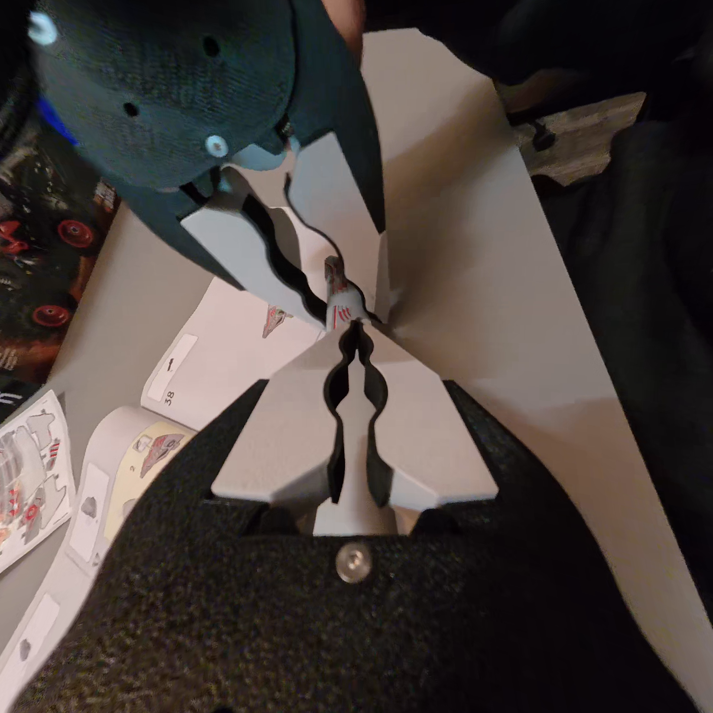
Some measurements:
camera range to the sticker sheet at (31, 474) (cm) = 23.3
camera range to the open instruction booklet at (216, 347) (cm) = 22.1
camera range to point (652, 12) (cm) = 16.1
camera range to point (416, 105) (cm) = 26.3
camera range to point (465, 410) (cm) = 8.6
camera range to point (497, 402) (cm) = 14.8
